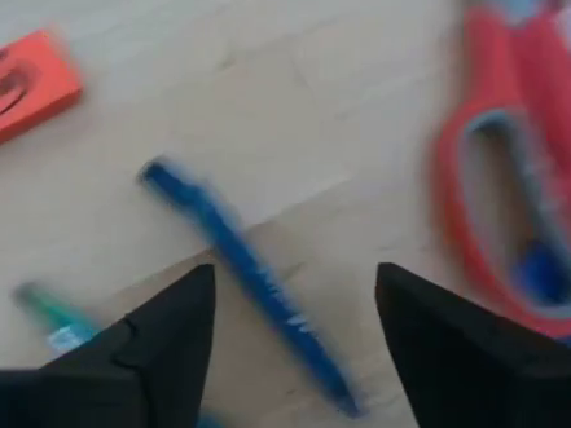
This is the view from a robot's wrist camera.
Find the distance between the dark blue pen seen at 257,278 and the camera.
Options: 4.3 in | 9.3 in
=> 4.3 in
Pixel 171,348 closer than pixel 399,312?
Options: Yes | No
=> Yes
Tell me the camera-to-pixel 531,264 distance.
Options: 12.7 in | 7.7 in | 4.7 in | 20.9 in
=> 4.7 in
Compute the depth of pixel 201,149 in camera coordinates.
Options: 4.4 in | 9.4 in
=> 4.4 in
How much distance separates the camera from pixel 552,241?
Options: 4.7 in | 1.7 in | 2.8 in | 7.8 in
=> 4.7 in
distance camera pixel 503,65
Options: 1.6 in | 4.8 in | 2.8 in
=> 4.8 in
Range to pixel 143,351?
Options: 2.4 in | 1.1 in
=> 2.4 in
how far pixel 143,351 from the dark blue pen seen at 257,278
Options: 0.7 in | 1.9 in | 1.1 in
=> 1.9 in
